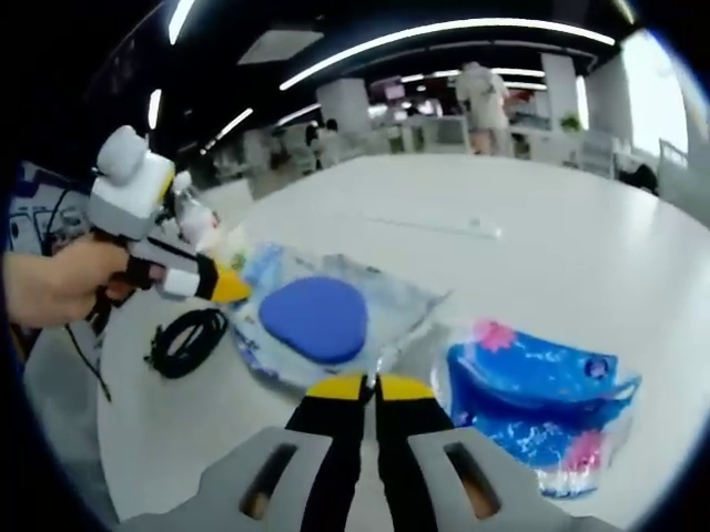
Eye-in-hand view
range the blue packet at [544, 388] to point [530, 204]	35.0 centimetres
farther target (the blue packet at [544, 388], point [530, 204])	point [530, 204]
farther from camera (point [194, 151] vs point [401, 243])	point [194, 151]
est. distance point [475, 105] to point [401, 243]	230.0 centimetres
